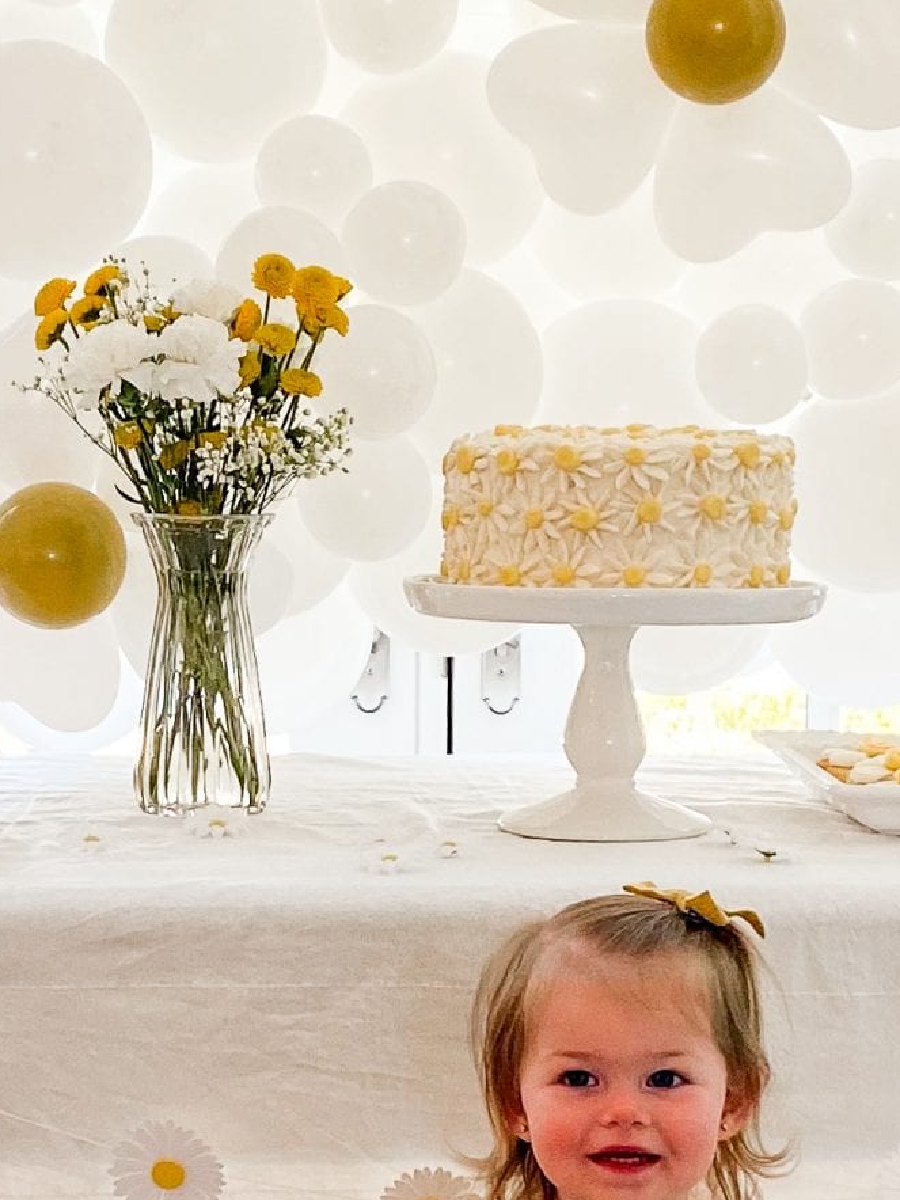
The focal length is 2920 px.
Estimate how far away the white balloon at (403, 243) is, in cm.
238.9
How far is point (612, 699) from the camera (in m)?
2.061
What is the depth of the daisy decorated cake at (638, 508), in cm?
198.7
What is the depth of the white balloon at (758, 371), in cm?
246.7
